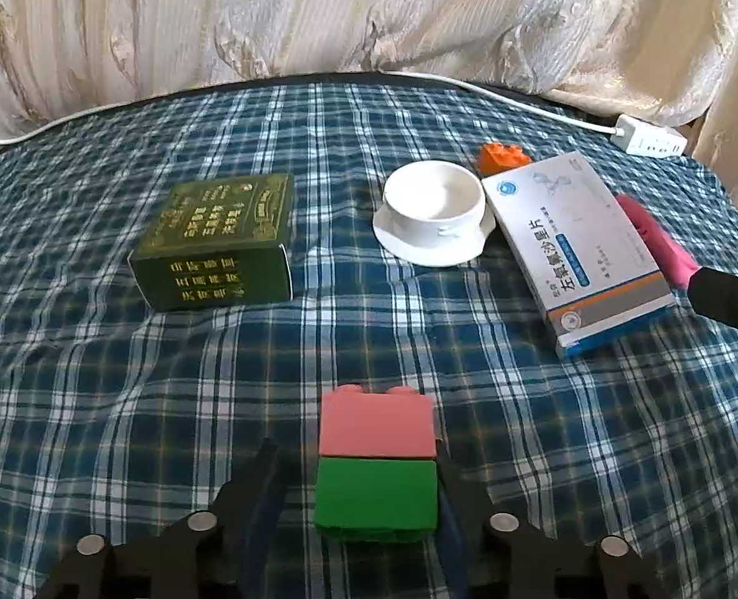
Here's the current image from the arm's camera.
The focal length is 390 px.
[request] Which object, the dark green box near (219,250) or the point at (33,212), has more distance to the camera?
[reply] the point at (33,212)
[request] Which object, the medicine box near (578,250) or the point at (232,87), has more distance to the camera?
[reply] the point at (232,87)
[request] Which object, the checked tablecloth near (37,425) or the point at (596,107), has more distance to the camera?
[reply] the point at (596,107)
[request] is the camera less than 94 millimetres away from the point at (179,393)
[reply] no
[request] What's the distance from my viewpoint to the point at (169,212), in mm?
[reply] 157 millimetres
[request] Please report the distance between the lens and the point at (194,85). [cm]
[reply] 38.5 centimetres
